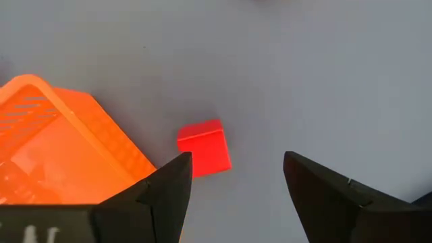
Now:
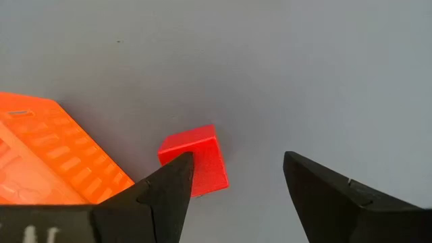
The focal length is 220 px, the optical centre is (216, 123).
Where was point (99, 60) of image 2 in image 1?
[128, 61]
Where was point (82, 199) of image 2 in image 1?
[125, 172]
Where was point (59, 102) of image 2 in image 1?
[93, 94]
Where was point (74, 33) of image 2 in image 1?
[108, 38]
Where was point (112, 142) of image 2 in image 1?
[136, 130]
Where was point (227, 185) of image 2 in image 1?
[229, 168]
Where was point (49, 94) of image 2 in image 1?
[85, 88]
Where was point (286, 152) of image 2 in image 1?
on the gripper
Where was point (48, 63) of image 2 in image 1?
[85, 63]
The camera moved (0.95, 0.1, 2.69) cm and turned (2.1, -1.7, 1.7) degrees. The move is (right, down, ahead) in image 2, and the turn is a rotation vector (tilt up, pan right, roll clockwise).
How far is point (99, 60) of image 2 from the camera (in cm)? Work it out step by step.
Same point in image 1: (128, 61)
Lens distortion: small
Corrected for the turn = (128, 61) rotated by (-2.1, 1.7, -1.7) degrees = (135, 73)
Disparity in x = 135 - 99 = 36 px
Pixels from centre = 135 - 216 = -81 px
Depth = (focal length * move right - pixels from centre * move ahead) / disparity = (220 * 0.95 - (-81) * 2.69) / 36 = (209 - (-217.89)) / 36 = 426.89 / 36 = 11.9 cm
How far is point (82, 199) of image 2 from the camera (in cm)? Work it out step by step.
Same point in image 1: (125, 172)
Lens distortion: small
Corrected for the turn = (125, 172) rotated by (-2.1, 1.7, -1.7) degrees = (133, 182)
Disparity in x = 133 - 82 = 51 px
Pixels from centre = 133 - 216 = -83 px
Depth = (focal length * move right - pixels from centre * move ahead) / disparity = (220 * 0.95 - (-83) * 2.69) / 51 = (209 - (-223.27)) / 51 = 432.27 / 51 = 8.5 cm
